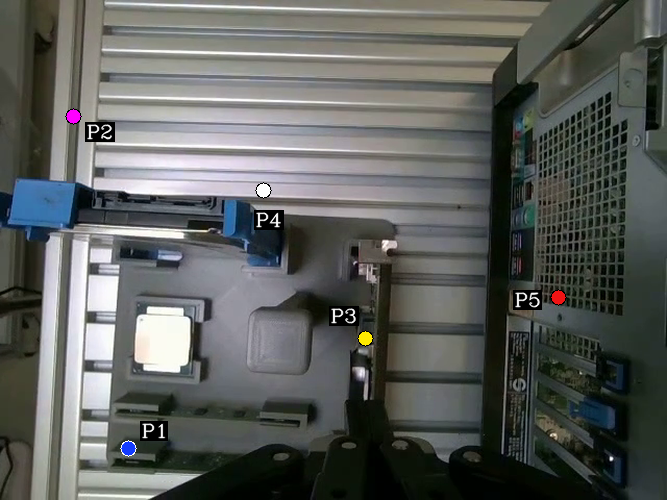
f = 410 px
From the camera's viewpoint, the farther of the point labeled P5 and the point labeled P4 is the point labeled P4.
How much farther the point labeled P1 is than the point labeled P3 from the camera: 0.05 metres.
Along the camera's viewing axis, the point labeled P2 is 0.34 metres out.
